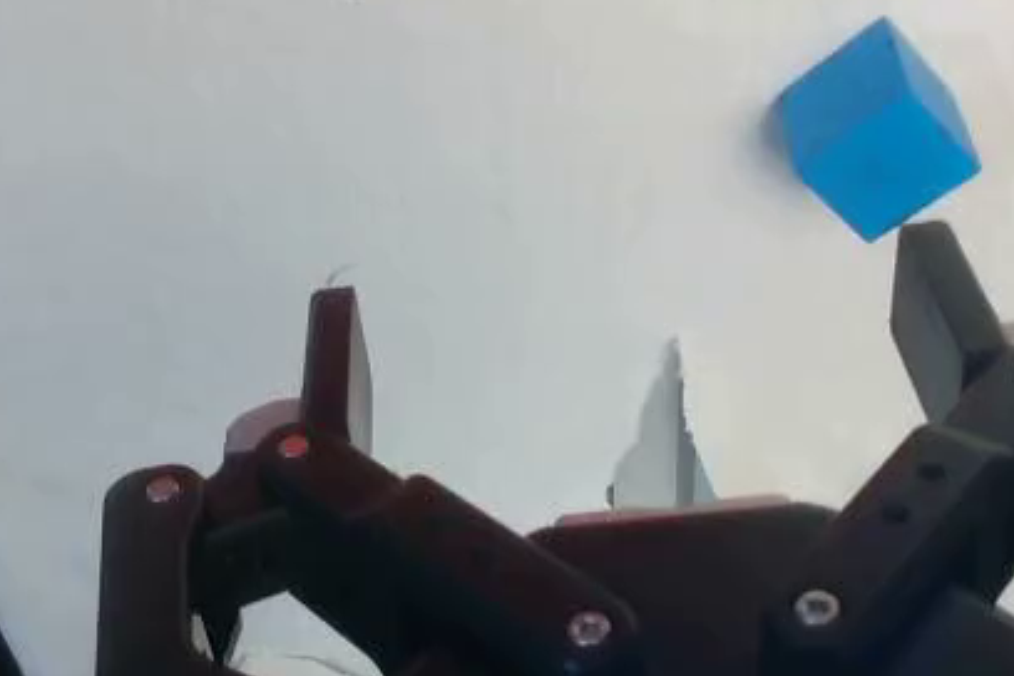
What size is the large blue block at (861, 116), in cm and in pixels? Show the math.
True size: about 6.7 cm
Edges: (820, 62), (926, 203)
Size in the image = sqrt((926 - 820)^2 + (203 - 62)^2) = 176 px
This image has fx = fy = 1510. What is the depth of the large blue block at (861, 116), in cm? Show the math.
Distance = focal length * true size / size in the image = 1510 * 6.7 / 176 = 57.5 cm
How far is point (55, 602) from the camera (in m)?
0.834
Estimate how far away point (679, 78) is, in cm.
58.2
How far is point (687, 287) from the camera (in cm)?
65.6
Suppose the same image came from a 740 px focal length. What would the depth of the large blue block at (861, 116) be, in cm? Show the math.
Distance = focal length * true size / size in the image = 740 * 6.7 / 176 = 28.2 cm
